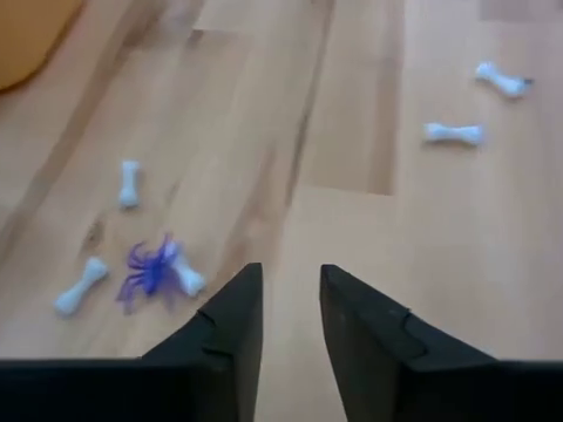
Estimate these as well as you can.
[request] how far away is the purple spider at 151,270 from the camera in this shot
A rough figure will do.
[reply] 155 millimeters
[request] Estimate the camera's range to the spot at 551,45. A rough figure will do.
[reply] 217 millimeters
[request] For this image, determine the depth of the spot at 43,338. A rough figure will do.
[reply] 142 millimeters
